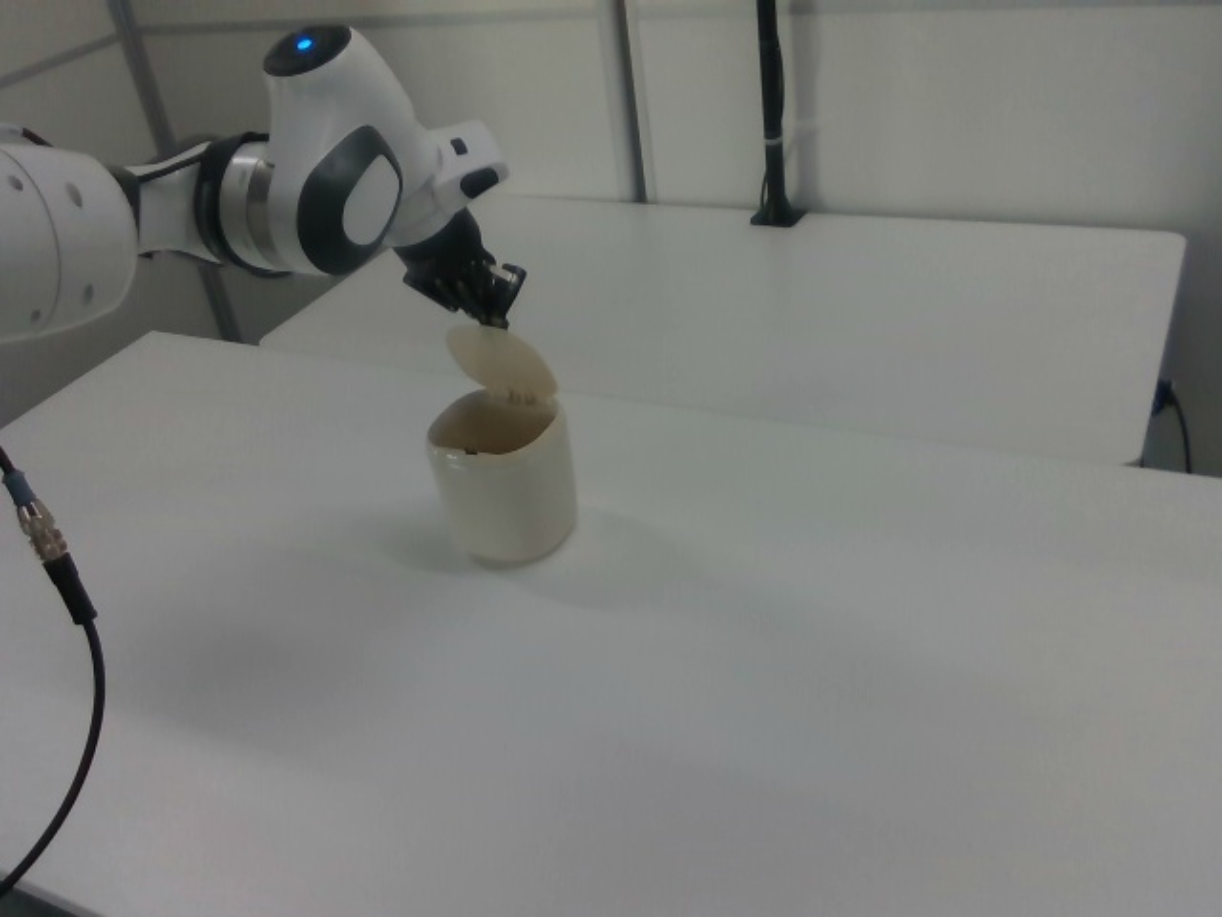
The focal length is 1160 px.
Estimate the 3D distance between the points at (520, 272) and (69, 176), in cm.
45.6
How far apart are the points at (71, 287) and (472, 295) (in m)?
0.46
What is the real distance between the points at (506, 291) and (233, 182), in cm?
27.1
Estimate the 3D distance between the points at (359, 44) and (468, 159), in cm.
13.4
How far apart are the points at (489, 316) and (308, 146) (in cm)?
30.1
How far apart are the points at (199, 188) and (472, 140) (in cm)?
22.8
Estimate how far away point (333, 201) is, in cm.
84.0
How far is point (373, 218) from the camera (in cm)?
87.4
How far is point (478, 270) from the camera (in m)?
1.04
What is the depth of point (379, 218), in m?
0.88
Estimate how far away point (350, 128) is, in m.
0.86
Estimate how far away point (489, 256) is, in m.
1.05
